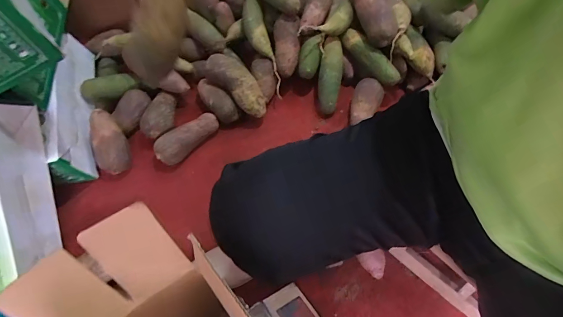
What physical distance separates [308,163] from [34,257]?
56.7cm

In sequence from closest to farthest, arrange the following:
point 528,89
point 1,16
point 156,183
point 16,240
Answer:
1. point 528,89
2. point 1,16
3. point 16,240
4. point 156,183

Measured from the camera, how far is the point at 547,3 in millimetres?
202

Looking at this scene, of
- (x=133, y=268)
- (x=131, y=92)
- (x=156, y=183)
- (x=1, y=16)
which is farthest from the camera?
(x=131, y=92)

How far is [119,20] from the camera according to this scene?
43.38 inches

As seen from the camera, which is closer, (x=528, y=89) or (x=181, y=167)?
(x=528, y=89)

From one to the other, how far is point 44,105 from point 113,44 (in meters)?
0.25

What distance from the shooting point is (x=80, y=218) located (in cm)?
74.6

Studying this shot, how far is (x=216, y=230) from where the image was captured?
1.063ft

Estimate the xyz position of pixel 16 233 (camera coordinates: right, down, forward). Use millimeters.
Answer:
(-458, 130, 596)

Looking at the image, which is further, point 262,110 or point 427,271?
point 262,110

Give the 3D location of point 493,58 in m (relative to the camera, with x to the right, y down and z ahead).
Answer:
(0.150, -0.070, 0.235)

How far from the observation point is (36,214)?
0.64 metres

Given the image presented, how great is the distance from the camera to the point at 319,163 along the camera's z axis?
0.37 meters

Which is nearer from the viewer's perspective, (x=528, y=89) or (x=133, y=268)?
(x=528, y=89)

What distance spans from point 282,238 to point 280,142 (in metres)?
0.56

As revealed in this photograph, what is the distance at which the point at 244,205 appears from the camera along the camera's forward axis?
0.34 metres

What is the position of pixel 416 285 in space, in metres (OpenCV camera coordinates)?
(0.277, 0.260, 0.670)

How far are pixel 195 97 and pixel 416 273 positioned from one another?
681 mm

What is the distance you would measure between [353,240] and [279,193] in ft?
0.31

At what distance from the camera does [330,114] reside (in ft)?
2.84

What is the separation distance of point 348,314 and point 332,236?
37.3 cm

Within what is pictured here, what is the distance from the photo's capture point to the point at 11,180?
1.931 feet
